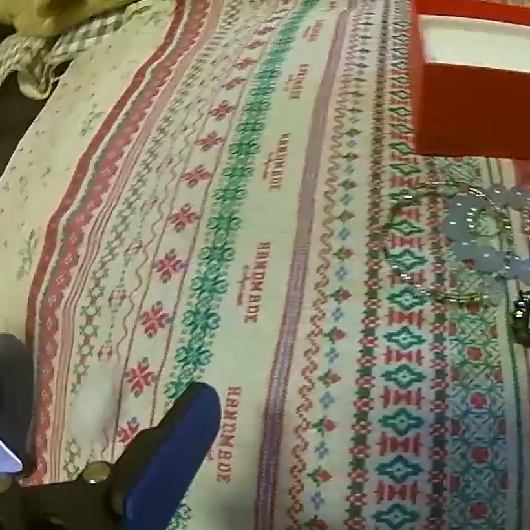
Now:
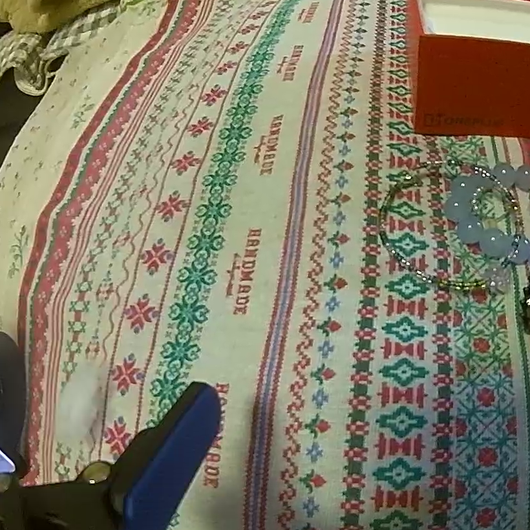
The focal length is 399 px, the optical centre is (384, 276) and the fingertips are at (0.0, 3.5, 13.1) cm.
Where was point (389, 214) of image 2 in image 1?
[390, 231]
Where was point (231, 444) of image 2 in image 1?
[244, 442]
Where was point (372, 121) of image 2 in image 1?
[375, 141]
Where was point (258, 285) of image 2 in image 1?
[267, 295]
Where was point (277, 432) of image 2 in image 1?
[287, 431]
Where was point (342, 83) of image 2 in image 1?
[346, 103]
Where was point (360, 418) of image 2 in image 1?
[363, 418]
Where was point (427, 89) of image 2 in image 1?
[428, 114]
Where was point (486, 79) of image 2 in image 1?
[483, 106]
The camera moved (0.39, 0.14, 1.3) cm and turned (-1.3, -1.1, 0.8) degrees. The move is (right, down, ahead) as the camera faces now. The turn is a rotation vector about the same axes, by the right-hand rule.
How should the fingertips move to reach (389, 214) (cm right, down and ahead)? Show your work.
Same point in image 1: (390, 231)
Lens distortion: small
With the camera's turn undone = (390, 231) rotated by (1.3, 1.1, -0.8) degrees = (397, 222)
Disparity in x = 397 - 389 = 8 px, too small to triangulate
Depth by eye ≈ 16.7 cm
Right of the camera = (x - centre x) * depth / focal length = (389 - 384) * 16.7 / 399 = 0.2 cm
Down from the camera = (y - centre y) * depth / focal length = (214 - 276) * 16.7 / 399 = -2.6 cm
From the fingertips = (right, down, depth) - fingertips = (0.2, -2.6, 16.7) - (0.0, 3.5, 13.1) = (0.2, -6.1, 3.6) cm
Would closing now pinch that exact spot? no
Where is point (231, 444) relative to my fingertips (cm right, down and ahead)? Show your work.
Same point in image 1: (244, 442)
Lens distortion: too large to triangulate
Depth by eye ≈ 12.4 cm
Right of the camera ≈ -5.4 cm
Down from the camera ≈ 5.9 cm
From the fingertips = (right, down, depth) - fingertips = (-5.4, 5.9, 12.4) - (0.0, 3.5, 13.1) = (-5.4, 2.4, -0.7) cm
Would closing now pinch that exact spot? no
